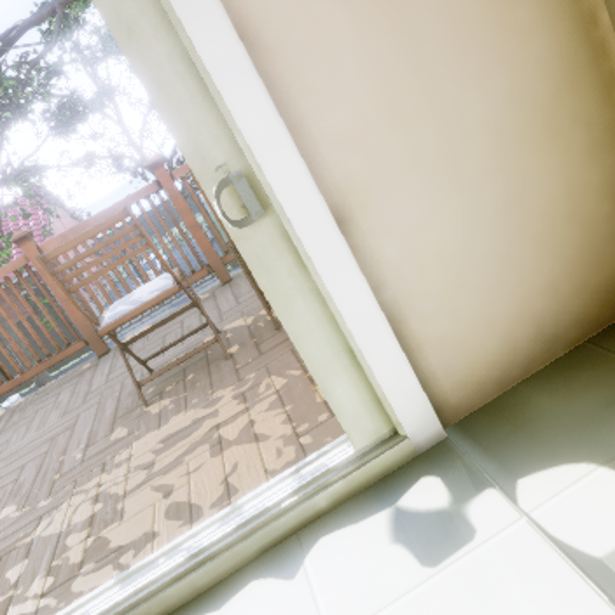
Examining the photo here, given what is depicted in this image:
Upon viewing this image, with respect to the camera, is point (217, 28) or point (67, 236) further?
point (67, 236)

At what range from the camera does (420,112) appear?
139 cm

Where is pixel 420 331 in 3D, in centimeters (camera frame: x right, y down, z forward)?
(31, 6, 155)

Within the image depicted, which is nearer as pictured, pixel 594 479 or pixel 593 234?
pixel 594 479

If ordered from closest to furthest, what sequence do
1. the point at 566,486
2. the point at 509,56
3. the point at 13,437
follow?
the point at 566,486 < the point at 509,56 < the point at 13,437

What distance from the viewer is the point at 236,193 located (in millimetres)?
1329

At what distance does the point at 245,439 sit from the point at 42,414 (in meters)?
2.21

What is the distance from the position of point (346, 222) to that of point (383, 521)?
30.0 inches

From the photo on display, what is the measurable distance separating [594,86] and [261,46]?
2.96 ft

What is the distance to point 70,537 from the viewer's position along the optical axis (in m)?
2.16

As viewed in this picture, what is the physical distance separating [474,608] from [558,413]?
0.56 meters

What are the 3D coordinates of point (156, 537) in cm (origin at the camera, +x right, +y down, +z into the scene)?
(-50, 75, 189)

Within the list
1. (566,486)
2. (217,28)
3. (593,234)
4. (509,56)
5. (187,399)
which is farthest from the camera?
(187,399)

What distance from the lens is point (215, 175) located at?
51.5 inches

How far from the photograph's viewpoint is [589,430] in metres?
1.39

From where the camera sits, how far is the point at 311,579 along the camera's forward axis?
4.64 feet

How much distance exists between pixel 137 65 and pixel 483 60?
0.85 metres

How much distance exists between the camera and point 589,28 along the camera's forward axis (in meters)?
1.43

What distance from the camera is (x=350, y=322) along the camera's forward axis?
4.78ft

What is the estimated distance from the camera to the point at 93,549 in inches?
79.1

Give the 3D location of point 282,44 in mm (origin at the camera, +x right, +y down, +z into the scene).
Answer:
(-61, -619, 1271)

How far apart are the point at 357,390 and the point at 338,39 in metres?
0.90

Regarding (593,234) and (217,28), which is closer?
(217,28)
